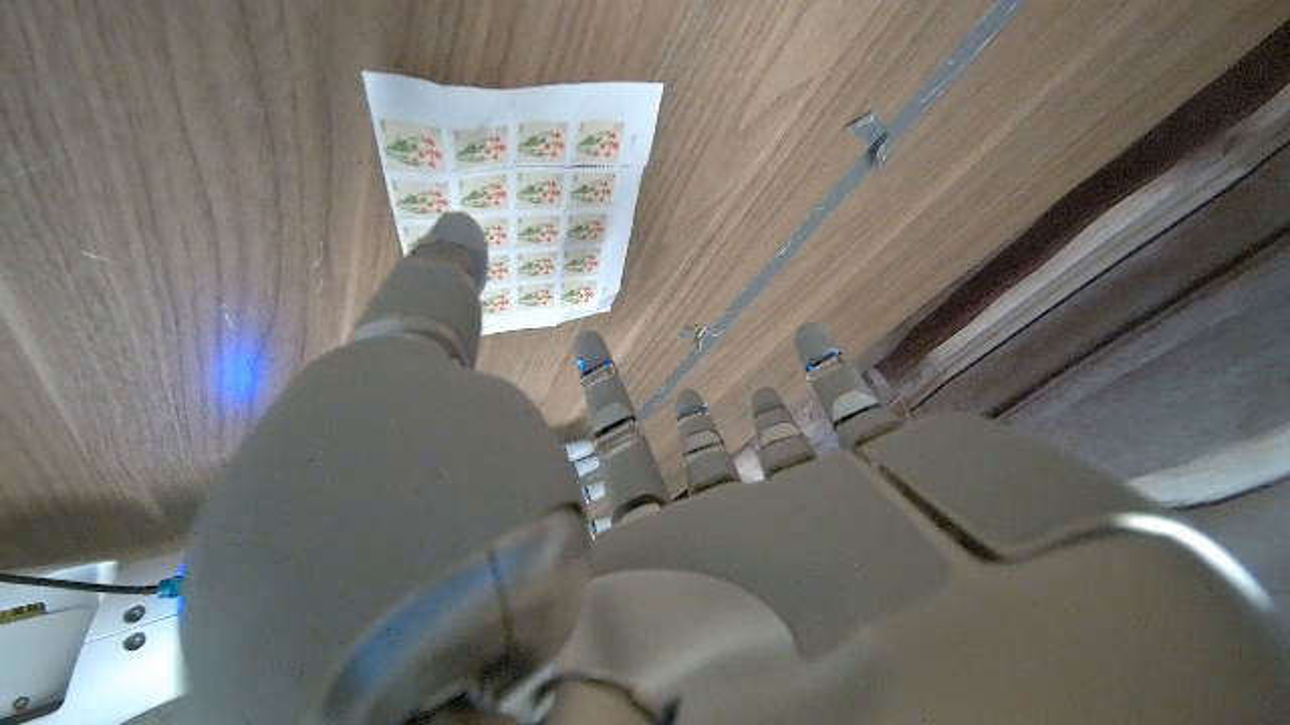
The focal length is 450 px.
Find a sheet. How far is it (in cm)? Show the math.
Pixel: (517, 192)
Edge pixels: (391, 201), (633, 210)
Size in pixels = √((633 − 391)² + (210 − 201)²) = 242 px
True size ≈ 10.7 cm
Depth = focal length × true size / size in pixels = 450 × 10.7 / 242 = 19.9 cm
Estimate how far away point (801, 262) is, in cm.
32.3
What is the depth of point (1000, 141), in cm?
29.3
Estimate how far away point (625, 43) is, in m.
0.17
